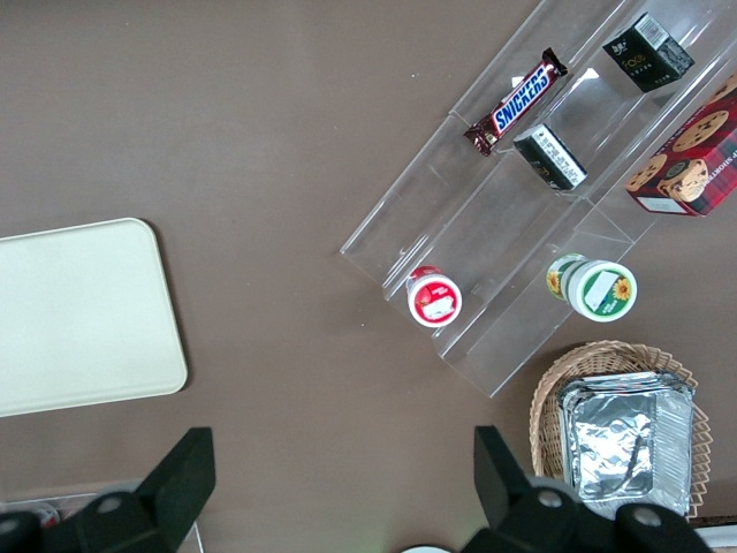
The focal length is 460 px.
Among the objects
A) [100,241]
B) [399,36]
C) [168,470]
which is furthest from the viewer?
[100,241]

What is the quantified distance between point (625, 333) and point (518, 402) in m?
0.172

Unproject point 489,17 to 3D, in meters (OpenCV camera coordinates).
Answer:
(0.136, -0.305, 0.548)

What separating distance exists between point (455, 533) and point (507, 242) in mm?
450

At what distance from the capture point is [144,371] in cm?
63.8

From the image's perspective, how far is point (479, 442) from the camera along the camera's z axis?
13.0 centimetres

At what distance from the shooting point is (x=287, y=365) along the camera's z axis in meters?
0.633

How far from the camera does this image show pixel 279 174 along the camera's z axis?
0.585 meters

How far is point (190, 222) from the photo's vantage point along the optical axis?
60.0 cm

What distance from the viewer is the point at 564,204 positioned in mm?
581

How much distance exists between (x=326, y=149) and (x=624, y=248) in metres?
0.375

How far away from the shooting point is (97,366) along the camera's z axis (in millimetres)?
640

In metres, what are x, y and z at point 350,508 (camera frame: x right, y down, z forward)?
(-0.037, 0.346, 0.673)

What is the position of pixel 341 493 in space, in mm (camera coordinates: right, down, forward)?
(-50, 322, 669)

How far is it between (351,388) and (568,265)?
0.344 metres

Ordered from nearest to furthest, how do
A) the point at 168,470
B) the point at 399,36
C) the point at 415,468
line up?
the point at 168,470 → the point at 399,36 → the point at 415,468

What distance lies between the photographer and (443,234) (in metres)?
0.595

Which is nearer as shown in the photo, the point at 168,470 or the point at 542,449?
the point at 168,470

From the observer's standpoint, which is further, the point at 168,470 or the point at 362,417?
the point at 362,417

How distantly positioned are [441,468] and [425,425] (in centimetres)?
7.1

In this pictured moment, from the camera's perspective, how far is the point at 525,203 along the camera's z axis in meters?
0.586

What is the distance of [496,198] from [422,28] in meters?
0.225
